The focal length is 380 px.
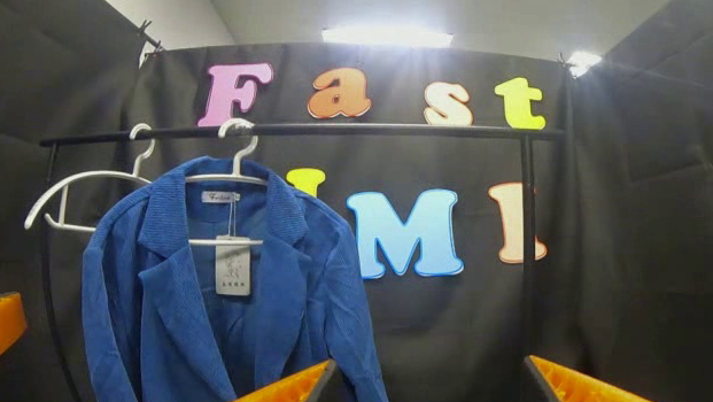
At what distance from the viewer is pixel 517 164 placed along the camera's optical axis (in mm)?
1154

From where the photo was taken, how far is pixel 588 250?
94.0cm

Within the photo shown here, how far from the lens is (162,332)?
381 mm

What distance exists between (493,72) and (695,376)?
1347 millimetres

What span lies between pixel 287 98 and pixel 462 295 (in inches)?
37.74

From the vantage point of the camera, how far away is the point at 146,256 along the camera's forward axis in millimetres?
390

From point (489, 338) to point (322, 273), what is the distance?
0.704m

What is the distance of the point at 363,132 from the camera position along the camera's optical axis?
1.610ft

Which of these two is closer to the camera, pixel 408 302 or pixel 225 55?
pixel 408 302

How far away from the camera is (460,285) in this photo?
103.9cm

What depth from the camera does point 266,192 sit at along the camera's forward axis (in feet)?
1.665

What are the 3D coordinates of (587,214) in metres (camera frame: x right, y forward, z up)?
(0.707, 0.977, -0.049)

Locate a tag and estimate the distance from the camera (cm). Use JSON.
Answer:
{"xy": [232, 265], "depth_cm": 48.7}

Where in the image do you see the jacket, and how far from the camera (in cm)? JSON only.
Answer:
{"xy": [227, 316], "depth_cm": 49.5}

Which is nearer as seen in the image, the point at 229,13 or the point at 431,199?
the point at 431,199

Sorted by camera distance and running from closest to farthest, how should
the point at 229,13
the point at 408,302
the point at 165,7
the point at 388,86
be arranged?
the point at 408,302, the point at 388,86, the point at 165,7, the point at 229,13

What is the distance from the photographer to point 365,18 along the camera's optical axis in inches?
103.63

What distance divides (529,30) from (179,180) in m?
3.094

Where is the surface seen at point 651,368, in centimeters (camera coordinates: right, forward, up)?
(71.9, 62.1, -50.2)
